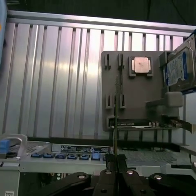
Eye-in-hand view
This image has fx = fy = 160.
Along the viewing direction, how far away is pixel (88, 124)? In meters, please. Looking through the camera, pixel (88, 124) is about 0.427 m away.
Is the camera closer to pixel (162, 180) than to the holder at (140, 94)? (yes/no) Yes
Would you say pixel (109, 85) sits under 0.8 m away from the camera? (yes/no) Yes
